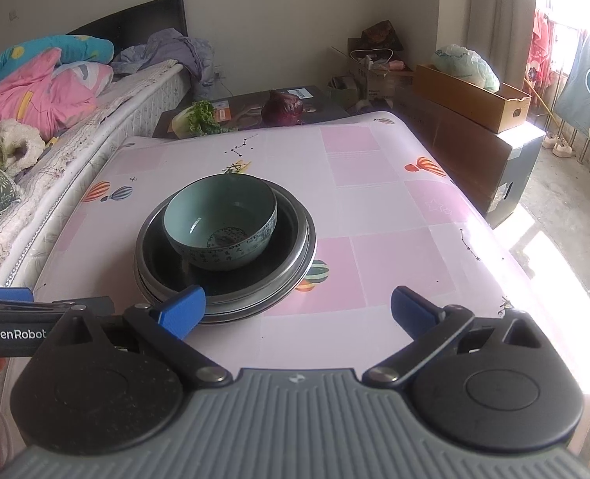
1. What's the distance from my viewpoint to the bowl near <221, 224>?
13.0 inches.
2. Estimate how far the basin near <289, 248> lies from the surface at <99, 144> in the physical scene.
The distance is about 26.9 inches.
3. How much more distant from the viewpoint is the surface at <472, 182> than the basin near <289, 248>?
By about 23.5 inches.
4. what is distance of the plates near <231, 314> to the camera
9.3 inches.
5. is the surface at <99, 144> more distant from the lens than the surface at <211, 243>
Yes.
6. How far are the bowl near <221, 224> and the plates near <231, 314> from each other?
I'd say 5.0 inches.
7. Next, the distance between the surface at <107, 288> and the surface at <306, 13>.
That's roughly 74.2 inches.
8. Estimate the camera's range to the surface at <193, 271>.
Around 11.2 inches.
